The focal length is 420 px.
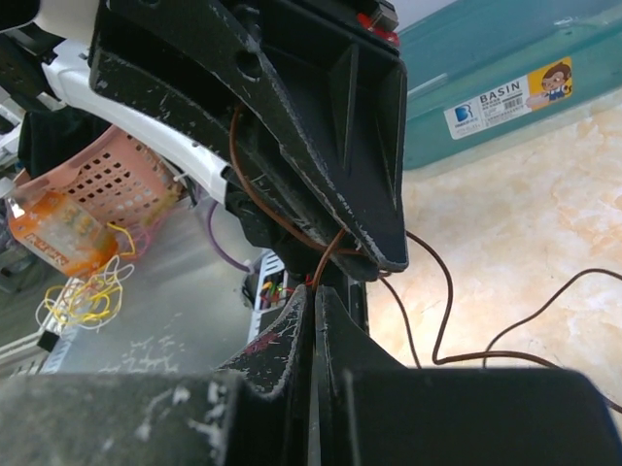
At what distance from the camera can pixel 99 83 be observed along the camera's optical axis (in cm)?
14.3

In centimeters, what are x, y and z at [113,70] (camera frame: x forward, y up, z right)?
(13.8, 5.2, -6.3)

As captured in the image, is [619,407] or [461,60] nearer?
[619,407]

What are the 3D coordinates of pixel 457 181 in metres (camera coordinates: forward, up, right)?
(0.454, 0.057, 0.161)

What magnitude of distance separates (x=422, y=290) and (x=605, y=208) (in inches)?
6.60

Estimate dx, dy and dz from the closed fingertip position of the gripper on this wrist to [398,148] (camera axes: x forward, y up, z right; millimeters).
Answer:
(6, 53, 30)

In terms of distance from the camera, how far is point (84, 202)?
0.780 metres

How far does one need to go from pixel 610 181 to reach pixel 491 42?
0.310 metres

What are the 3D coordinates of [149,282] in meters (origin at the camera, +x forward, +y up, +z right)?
(0.640, -0.074, -0.242)

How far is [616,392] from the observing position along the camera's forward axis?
25.0 centimetres

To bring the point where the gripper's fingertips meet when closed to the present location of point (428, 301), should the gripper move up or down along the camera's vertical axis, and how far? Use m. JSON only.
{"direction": "down", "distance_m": 0.040}

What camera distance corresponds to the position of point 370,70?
0.515 feet

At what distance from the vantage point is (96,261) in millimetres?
736

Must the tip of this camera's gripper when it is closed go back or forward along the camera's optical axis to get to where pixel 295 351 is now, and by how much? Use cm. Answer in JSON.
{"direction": "back", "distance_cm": 6.2}

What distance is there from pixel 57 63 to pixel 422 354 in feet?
1.304

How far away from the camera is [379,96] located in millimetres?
162

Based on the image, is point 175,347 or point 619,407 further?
point 175,347

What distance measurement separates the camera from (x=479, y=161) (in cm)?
45.7

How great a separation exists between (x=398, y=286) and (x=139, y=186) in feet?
1.807

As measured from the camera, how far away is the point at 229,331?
0.474m

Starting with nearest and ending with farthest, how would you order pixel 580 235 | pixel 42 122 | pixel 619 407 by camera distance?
pixel 619 407 → pixel 580 235 → pixel 42 122

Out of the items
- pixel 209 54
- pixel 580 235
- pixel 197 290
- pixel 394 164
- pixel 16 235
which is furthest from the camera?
pixel 16 235

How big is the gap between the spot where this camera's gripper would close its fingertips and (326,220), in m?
0.026

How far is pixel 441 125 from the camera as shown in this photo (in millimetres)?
442

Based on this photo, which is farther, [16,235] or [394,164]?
[16,235]

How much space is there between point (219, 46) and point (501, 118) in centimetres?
39.3

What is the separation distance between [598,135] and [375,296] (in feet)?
0.878
